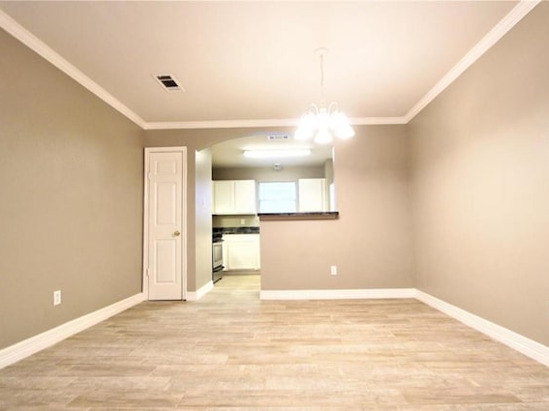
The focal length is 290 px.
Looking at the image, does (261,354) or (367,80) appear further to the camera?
(367,80)

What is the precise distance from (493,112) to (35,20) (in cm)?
345

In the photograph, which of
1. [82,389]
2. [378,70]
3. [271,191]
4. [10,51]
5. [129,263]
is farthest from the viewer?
[271,191]

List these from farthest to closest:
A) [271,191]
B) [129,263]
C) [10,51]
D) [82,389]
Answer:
[271,191], [129,263], [10,51], [82,389]

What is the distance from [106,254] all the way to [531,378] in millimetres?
3657

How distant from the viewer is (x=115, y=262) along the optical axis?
335cm

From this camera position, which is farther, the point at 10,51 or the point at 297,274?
the point at 297,274

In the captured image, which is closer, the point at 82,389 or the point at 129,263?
the point at 82,389

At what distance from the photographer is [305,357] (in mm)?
2066

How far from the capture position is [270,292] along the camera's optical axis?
3.84 meters

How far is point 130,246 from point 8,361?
1.71 meters

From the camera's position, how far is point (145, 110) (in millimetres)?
3633

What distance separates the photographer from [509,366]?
1.84 meters

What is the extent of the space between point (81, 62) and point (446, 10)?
2.92 m

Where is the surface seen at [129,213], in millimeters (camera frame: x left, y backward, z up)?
(1783, -3649, -95)

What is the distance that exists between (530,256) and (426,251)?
4.92 feet

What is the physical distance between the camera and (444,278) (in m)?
3.06

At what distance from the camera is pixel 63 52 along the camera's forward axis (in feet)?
8.05

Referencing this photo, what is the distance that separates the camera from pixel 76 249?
2740 mm

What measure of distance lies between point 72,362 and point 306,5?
2.92 m

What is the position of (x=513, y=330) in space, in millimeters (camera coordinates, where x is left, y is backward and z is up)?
(-1767, -2130, -922)

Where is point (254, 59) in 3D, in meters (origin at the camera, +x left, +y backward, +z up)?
(0.18, -2.55, 1.27)

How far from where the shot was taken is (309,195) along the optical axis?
6711 mm
